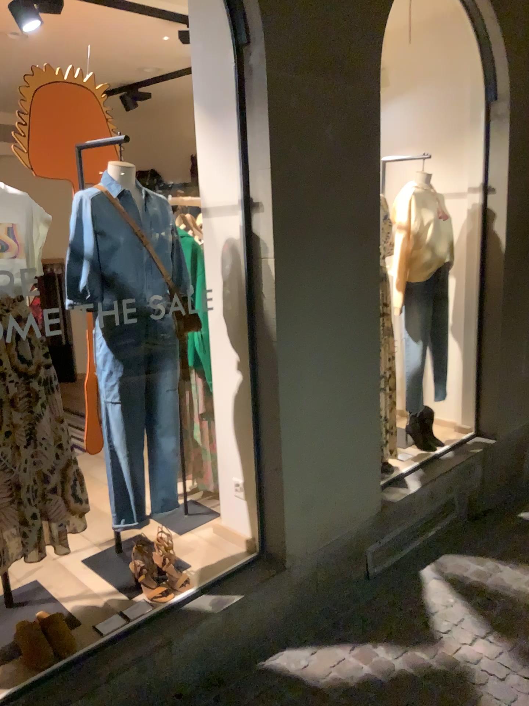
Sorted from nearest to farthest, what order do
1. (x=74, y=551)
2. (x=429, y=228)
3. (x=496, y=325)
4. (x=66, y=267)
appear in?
(x=66, y=267)
(x=74, y=551)
(x=429, y=228)
(x=496, y=325)

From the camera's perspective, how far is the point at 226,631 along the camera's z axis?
7.46ft

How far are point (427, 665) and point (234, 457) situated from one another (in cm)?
110

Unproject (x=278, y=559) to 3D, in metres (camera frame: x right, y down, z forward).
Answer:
(0.06, 0.90, 2.48)

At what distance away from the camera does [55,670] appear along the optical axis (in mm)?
1915

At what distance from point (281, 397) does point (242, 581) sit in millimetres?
764

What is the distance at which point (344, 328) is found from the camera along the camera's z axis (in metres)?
2.57

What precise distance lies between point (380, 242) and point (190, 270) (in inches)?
53.4

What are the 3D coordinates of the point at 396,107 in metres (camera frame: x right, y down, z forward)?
(0.89, -1.58, 3.92)

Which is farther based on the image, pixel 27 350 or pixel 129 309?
pixel 129 309

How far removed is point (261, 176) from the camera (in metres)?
2.16

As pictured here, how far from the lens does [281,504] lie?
2.44m

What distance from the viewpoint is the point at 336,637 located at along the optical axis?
8.00 feet

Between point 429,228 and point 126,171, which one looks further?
point 429,228

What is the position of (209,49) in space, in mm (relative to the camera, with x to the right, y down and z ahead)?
(-207, -1133, 2264)

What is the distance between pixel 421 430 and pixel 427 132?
190cm

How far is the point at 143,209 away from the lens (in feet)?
6.96

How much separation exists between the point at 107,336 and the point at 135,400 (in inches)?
10.8

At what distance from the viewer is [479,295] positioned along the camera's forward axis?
3635mm

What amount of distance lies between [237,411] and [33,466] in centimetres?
91

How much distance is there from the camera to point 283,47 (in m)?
2.12

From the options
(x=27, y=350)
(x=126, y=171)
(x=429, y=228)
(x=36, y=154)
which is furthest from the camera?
(x=429, y=228)

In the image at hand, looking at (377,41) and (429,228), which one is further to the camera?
(429,228)
